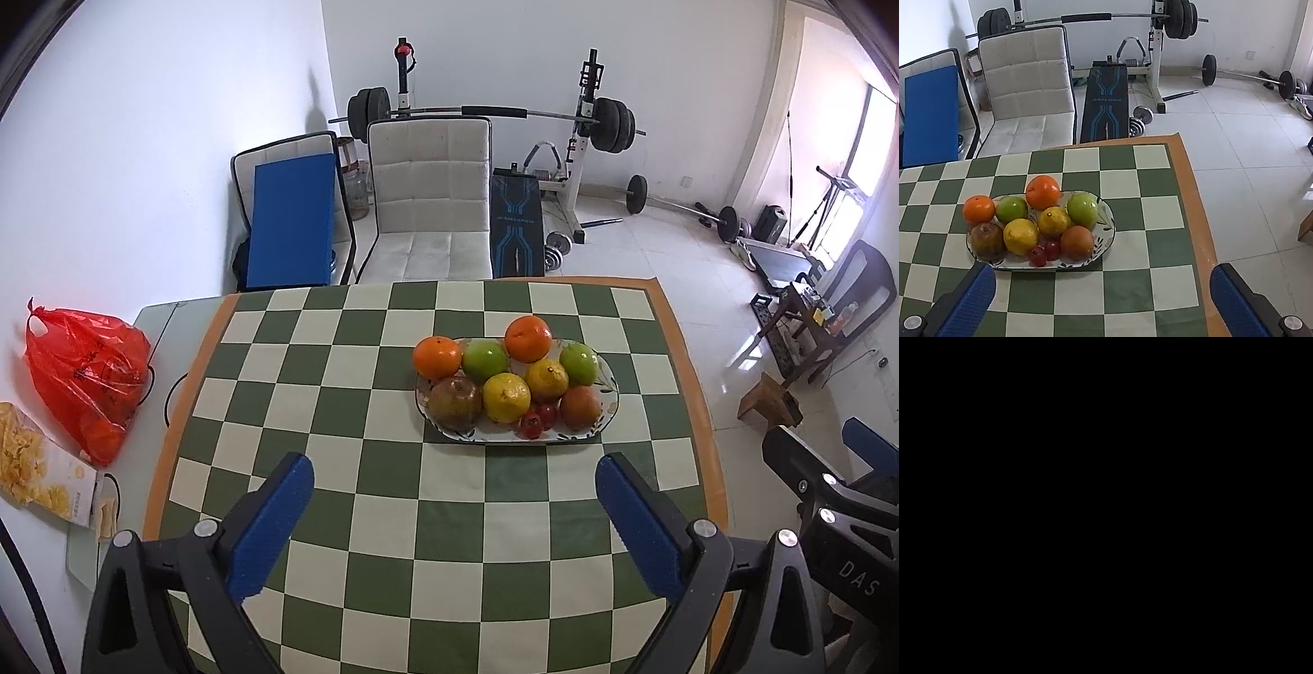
1. The oval white plate at <1109, 230> is less than 24 centimeters from camera, true?
No
2. How much distance separates the camera from the green-and-white checkered mat at <1069, 329> (centimeters)? Round it. Answer in a sentence.
The green-and-white checkered mat at <1069, 329> appears at a camera distance of 36 centimeters.
3. Which has the lower depth value, the brown pomegranate at <989, 240> or the white chair at <1027, 84>? Answer in a sentence.
Of the brown pomegranate at <989, 240> and the white chair at <1027, 84>, the camera is closer to the brown pomegranate.
